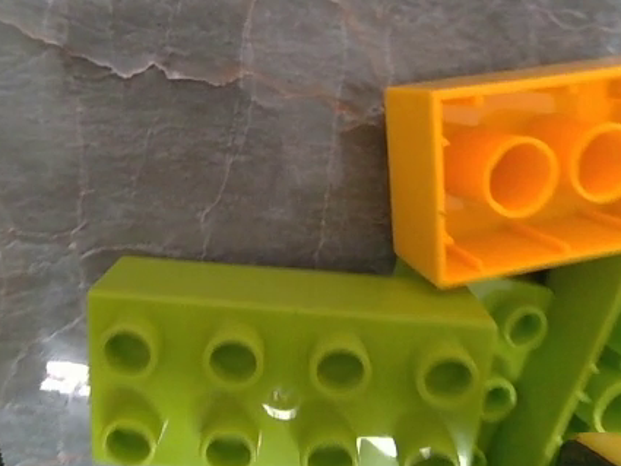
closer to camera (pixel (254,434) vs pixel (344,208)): Pixel (254,434).
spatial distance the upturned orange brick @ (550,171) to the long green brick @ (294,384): 2 inches.
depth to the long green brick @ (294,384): 4 inches.
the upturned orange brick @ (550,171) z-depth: 4 inches.
